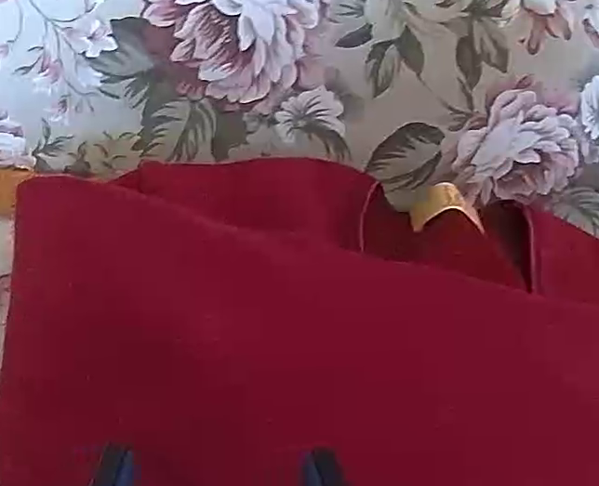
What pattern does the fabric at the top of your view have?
It has a floral pattern of large pinkish blooms and green-grey leaves on a pale background.
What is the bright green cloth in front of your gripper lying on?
The cloth is red, not green; it's on flowered fabric.
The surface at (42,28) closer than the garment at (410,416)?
no
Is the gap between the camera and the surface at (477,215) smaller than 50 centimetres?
yes
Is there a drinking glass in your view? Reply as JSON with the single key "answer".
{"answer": "no"}
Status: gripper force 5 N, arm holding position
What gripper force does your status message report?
5 N
